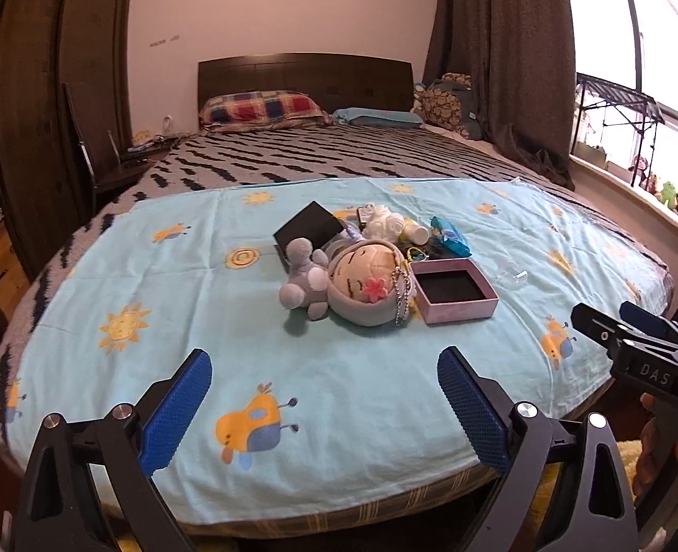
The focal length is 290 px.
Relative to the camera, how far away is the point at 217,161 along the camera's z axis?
2.726ft

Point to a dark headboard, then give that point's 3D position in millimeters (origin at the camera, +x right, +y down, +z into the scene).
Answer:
(303, 74), at (-218, -1316, 1547)

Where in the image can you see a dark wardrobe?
[46, 86]

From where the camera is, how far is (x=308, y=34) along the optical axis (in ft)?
4.65

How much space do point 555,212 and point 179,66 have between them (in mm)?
2142

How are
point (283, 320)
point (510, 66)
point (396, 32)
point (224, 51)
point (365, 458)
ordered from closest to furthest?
point (365, 458), point (283, 320), point (510, 66), point (224, 51), point (396, 32)

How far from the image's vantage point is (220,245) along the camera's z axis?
0.37m

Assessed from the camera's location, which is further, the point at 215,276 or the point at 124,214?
the point at 124,214

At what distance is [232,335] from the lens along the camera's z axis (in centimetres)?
23.8

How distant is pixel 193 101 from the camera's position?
1477mm

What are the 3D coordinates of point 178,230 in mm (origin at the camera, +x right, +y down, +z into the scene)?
(-256, -73, 405)

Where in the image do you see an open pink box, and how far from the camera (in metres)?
(455,290), 0.287 metres

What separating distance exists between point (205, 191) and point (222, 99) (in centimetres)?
109.5

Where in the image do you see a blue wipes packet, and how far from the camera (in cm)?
(451, 236), 34.7 cm

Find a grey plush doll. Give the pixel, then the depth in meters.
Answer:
(355,288), 0.236 meters

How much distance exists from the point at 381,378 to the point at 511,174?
997 millimetres

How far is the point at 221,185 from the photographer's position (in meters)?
0.59

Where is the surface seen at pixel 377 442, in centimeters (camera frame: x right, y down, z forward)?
(2.7, 11.3, 17.2)

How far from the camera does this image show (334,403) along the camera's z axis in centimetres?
19.3

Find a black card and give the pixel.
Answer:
(310,231)

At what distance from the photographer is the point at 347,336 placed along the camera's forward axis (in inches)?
9.64

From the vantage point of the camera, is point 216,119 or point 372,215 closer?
point 372,215

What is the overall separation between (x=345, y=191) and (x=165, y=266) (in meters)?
0.36
